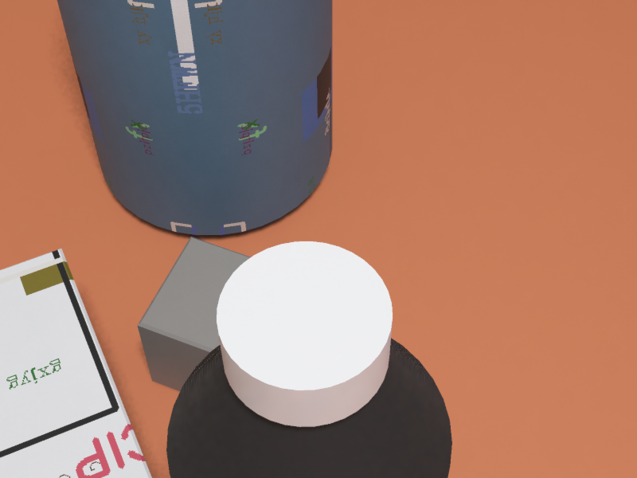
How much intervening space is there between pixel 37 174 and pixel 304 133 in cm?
10.7

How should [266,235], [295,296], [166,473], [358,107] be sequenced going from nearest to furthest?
[295,296] < [166,473] < [266,235] < [358,107]

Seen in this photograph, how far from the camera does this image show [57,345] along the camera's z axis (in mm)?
301

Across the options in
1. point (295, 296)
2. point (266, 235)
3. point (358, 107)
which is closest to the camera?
point (295, 296)

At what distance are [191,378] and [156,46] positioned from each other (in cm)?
11.8

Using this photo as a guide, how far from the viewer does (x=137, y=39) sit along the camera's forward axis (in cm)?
31.2

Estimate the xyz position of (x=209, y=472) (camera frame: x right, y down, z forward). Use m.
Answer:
(-0.021, 0.044, 0.211)

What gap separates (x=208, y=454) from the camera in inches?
8.28

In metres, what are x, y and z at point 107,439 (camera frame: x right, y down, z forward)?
(-0.054, 0.051, 0.284)

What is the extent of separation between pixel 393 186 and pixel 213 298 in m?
0.098

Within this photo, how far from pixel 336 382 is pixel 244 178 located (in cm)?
18.6

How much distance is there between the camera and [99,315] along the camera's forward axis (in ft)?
1.219

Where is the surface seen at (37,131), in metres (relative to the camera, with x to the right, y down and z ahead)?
(-0.106, -0.040, 0.420)

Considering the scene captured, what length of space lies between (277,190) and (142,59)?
7.6cm

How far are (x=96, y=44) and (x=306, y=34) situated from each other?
61 millimetres

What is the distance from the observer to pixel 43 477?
278 mm

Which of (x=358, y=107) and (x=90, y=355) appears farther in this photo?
(x=358, y=107)

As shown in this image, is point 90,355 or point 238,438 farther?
point 90,355

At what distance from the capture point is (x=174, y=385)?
351mm

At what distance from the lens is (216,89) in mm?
327

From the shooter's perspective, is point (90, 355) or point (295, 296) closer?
point (295, 296)

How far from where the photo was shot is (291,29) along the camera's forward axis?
12.75 inches

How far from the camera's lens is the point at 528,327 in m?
0.367
